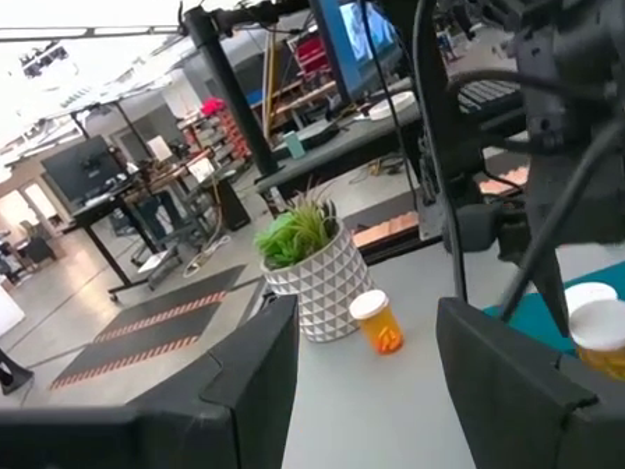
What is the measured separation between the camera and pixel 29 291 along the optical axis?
5189 mm

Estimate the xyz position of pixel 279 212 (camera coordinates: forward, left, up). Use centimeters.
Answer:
(106.8, 7.6, 5.1)

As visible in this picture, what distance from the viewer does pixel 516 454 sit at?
7.0 centimetres

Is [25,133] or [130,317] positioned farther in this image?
[25,133]

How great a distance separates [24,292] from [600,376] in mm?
6113

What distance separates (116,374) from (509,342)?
10.357 feet

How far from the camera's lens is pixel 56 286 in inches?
203.93

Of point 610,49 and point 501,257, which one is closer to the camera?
point 610,49

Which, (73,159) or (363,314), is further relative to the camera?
(73,159)

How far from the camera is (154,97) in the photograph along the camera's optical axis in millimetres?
4952

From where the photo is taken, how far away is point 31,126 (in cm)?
476.1

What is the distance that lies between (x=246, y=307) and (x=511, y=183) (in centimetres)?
229.7

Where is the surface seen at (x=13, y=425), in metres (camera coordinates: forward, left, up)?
(0.036, 0.023, -0.015)

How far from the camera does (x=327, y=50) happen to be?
844mm

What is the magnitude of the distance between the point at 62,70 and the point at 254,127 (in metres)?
4.652

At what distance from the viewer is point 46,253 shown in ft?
16.744

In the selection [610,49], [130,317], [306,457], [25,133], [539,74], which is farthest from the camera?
[25,133]

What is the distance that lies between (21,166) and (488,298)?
548.3 centimetres

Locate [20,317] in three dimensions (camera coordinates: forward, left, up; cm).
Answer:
(478.2, 304.3, -86.6)

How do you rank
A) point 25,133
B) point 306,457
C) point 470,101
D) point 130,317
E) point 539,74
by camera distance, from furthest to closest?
point 25,133, point 130,317, point 470,101, point 306,457, point 539,74

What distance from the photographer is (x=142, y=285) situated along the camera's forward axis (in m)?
4.235

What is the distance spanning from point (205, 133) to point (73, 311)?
89.03 inches

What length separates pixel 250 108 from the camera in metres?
1.016
